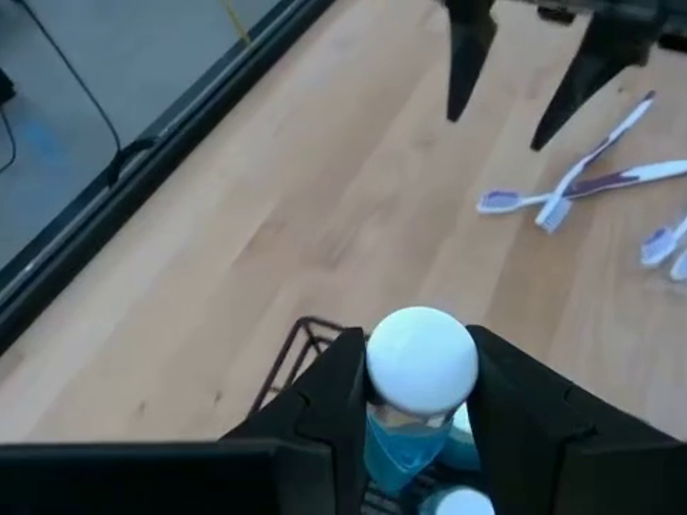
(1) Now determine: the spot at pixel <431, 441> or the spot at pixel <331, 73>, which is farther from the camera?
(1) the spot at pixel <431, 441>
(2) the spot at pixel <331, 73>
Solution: 2
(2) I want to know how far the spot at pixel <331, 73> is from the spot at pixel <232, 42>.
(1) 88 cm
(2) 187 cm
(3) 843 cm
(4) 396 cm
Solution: 2
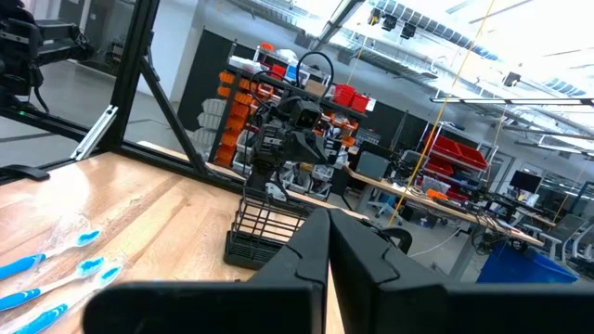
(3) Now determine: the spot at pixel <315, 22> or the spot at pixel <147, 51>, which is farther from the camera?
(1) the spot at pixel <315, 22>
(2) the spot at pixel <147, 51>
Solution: 1
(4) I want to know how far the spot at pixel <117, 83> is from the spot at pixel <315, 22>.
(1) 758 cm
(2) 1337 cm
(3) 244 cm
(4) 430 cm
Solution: 4
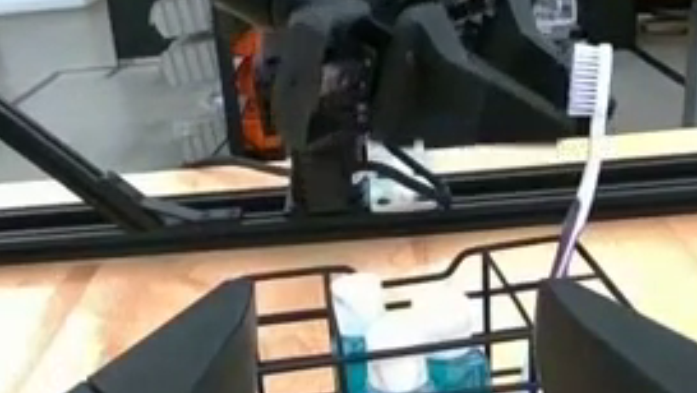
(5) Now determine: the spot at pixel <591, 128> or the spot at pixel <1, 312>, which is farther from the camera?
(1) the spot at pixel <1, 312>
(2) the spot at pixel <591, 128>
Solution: 1
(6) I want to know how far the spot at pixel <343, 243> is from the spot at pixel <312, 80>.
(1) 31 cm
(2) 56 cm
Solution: 1
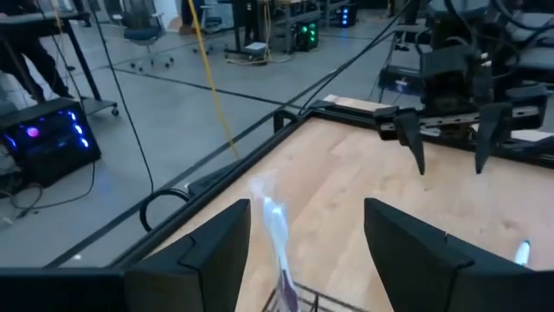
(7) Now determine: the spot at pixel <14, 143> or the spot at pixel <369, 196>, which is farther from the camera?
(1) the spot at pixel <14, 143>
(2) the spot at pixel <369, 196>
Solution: 1
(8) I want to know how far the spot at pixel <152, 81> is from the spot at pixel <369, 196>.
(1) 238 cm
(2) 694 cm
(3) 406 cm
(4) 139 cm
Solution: 3
